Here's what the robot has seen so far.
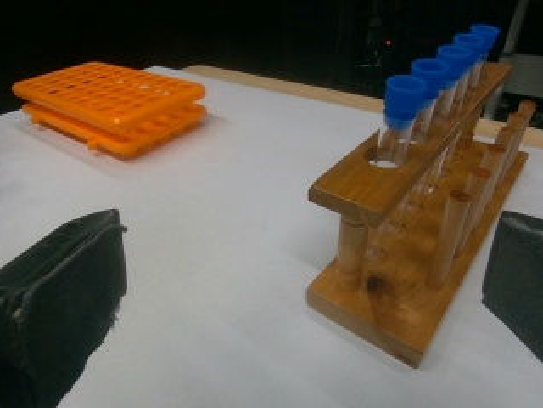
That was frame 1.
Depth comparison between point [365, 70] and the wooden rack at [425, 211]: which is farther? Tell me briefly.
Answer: It's point [365, 70].
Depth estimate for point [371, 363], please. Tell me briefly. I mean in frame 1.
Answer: Depth: 18.8 centimeters.
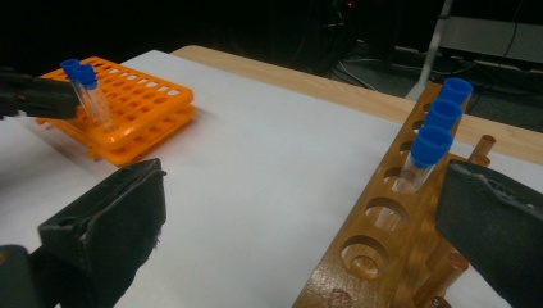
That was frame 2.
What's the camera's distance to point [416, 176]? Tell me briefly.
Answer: It's roughly 15.3 centimeters from the lens.
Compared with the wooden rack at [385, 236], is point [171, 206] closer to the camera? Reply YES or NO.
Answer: NO
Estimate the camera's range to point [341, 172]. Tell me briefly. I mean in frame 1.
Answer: I'd say 17.6 centimeters.
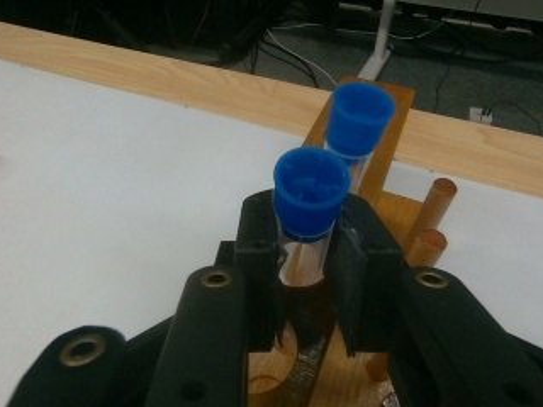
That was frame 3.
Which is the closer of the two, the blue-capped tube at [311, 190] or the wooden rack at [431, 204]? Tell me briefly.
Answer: The blue-capped tube is in front.
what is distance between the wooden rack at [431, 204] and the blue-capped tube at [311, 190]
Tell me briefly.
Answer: 9.4 centimeters or so.
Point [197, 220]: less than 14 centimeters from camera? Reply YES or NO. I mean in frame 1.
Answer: NO
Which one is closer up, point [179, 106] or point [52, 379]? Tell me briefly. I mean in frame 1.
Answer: It looks like point [52, 379] is nearer.
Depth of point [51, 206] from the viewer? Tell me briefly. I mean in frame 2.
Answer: Point [51, 206] sits about 28.4 centimeters away.
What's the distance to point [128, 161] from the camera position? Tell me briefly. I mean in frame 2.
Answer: About 31.1 centimeters from the camera.
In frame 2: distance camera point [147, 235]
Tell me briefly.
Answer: Looks like 7.5 centimeters.
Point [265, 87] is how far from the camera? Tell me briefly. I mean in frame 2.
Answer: I'd estimate 44.1 centimeters.
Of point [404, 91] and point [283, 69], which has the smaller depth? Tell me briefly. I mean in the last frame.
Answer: Point [404, 91] is the nearer one.
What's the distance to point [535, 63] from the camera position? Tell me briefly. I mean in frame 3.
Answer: Looks like 151.7 centimeters.
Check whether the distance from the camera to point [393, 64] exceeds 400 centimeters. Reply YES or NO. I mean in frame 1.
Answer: NO
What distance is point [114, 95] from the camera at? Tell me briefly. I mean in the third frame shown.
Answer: Roughly 32.7 centimeters from the viewpoint.
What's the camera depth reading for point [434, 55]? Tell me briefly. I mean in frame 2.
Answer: It's roughly 142.2 centimeters from the lens.
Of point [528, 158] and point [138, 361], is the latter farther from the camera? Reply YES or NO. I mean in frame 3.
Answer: NO
